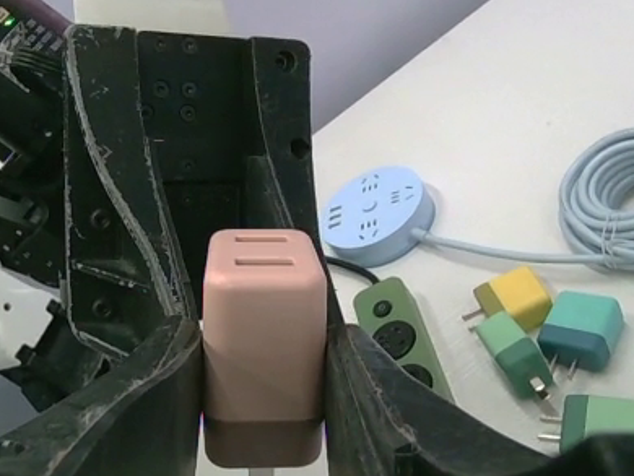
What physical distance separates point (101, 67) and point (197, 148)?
0.043m

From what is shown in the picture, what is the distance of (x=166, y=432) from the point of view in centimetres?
9.3

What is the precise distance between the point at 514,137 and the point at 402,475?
60.7cm

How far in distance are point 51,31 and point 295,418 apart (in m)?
0.204

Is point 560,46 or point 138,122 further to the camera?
point 560,46

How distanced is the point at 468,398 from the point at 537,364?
61mm

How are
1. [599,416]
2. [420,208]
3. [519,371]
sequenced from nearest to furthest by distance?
[599,416] < [519,371] < [420,208]

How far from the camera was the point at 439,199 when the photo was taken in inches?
24.42

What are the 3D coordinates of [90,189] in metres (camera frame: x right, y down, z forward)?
(-0.072, -0.015, 0.198)

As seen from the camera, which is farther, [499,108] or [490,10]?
[490,10]

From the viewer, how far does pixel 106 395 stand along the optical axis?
0.091m

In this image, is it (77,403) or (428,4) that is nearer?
(77,403)

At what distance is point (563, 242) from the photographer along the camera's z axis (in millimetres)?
513

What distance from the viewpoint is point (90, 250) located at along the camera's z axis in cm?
19.9

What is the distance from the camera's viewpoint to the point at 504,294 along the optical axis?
1.552 feet

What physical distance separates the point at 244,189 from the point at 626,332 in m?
0.324

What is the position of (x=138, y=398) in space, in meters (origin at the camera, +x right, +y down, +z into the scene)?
(-0.026, 0.023, 0.090)

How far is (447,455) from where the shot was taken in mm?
71

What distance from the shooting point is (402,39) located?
883 millimetres

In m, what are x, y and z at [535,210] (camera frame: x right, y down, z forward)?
(0.183, -0.023, 0.550)

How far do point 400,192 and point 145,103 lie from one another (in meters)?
0.421

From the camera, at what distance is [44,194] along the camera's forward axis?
0.305 m

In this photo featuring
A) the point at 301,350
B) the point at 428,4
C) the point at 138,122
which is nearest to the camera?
the point at 301,350
